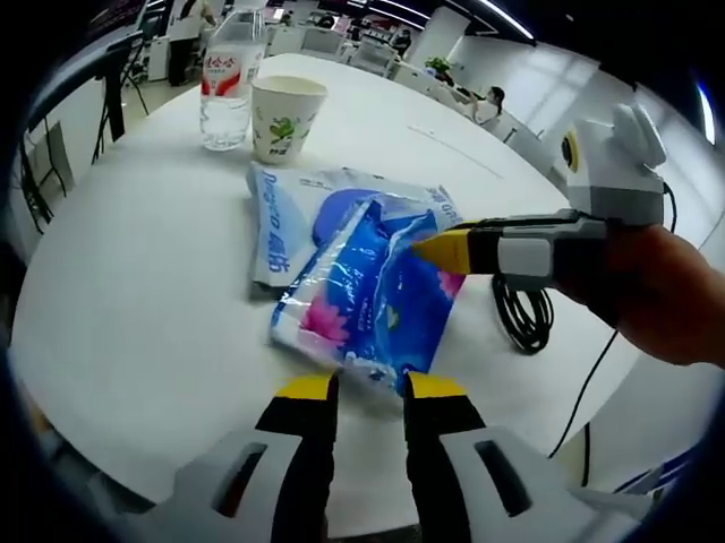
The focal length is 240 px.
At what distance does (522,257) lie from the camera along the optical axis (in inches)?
4.57

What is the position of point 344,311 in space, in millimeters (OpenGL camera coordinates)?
(-15, -24, -142)

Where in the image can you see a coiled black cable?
(523, 322)

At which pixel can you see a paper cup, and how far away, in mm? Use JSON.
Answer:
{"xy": [283, 119], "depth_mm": 167}

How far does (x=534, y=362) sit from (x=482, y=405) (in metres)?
0.104

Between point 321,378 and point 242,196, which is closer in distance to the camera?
point 321,378

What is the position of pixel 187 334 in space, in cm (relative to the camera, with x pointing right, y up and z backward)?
(-10.9, -3.7, -10.9)

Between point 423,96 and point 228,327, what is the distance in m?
1.052

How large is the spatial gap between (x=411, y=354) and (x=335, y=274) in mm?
72

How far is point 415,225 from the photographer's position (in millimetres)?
184

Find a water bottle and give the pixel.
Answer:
(229, 85)

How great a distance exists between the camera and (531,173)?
0.854 m

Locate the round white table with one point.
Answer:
[136,260]

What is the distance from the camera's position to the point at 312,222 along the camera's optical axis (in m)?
0.181

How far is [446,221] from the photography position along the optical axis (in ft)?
0.784

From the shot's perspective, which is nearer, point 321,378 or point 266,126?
point 321,378

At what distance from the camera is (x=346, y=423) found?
0.120 meters

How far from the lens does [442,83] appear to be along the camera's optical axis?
2370 mm

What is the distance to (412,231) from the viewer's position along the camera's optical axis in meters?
0.181

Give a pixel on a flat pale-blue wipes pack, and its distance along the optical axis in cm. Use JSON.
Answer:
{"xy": [281, 221], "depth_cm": 16.2}

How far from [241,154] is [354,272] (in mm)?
182
